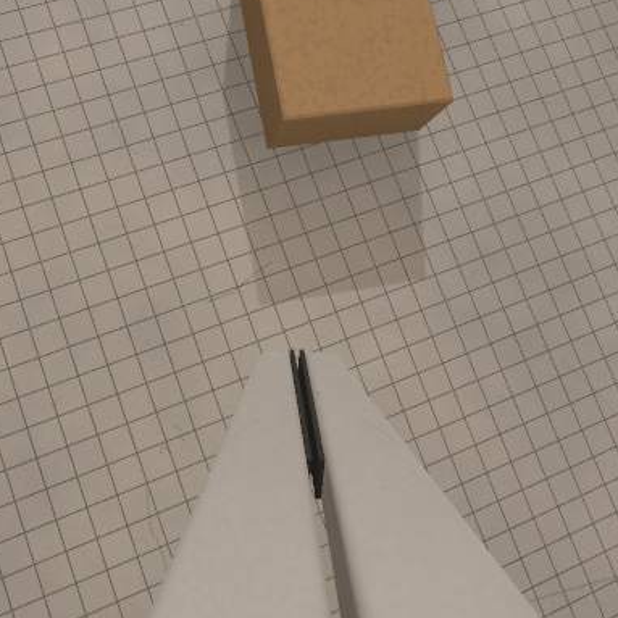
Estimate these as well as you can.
Calculate the end-effector-frame translation, excluding approach, that aligns the gripper with the box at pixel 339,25. [cm] Roughly is fine. Tell me briefly.
Roughly 2 cm right and 3 cm up.
how should the end effector move to reach the spot at pixel 454,481, relative to itself
[cm] Roughly is fine. Tell me briefly.
6 cm right, 9 cm down and 7 cm forward, gripper frame.
Side of the spot at pixel 336,87 with respect to the end effector: left or right? Tell me briefly.
The answer is right.
how far ahead of the gripper tips is the box along its axis
[cm] Roughly is fine. Tell me briefly.
About 12 cm, forward only.
If we only count the gripper's forward direction, how far is the spot at pixel 336,87 from the fingertips? [cm] Roughly is fine. Tell me briefly.
11 cm along the approach axis.
